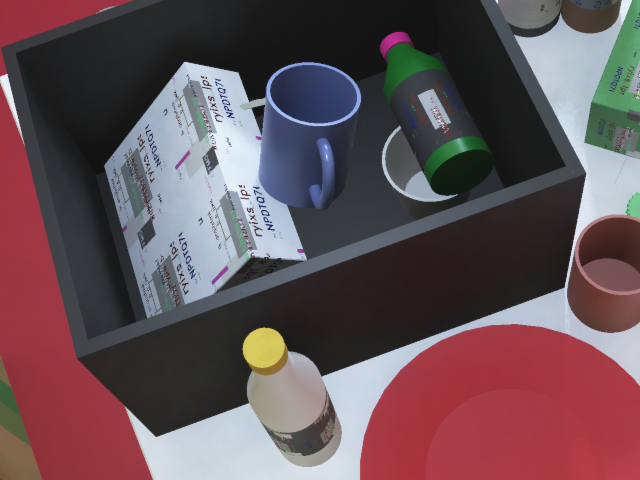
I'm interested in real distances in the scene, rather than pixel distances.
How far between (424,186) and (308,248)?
128 mm

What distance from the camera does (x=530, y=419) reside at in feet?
3.11

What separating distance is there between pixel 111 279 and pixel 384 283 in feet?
0.90

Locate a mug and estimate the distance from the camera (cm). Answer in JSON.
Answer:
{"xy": [306, 144], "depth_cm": 86.8}

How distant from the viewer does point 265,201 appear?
3.049 feet

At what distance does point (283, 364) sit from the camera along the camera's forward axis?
77.3cm

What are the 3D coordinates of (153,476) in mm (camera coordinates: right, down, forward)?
(-150, 213, 975)

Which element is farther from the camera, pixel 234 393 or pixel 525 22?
pixel 525 22

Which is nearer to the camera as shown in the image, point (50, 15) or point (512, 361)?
point (512, 361)

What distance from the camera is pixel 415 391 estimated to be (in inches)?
37.90

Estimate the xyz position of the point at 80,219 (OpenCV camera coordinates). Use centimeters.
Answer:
(-20.8, -1.8, 94.2)

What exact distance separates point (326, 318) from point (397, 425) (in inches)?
5.42

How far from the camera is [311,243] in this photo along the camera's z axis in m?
1.05

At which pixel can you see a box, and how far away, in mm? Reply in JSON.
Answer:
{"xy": [198, 194], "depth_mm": 942}

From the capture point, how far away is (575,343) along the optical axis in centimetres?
95.8

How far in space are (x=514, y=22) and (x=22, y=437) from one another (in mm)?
984

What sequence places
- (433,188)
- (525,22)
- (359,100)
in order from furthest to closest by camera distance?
1. (525,22)
2. (433,188)
3. (359,100)

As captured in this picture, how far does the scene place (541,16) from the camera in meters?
1.09

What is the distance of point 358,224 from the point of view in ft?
3.45
